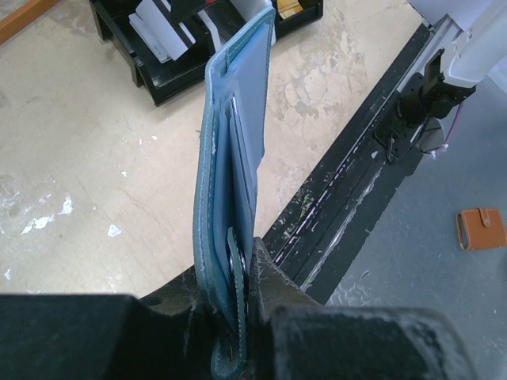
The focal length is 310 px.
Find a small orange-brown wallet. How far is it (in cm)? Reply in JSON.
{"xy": [481, 223], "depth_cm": 59.8}
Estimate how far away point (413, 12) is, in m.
0.693
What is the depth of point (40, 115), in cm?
43.5
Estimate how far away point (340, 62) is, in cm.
60.5
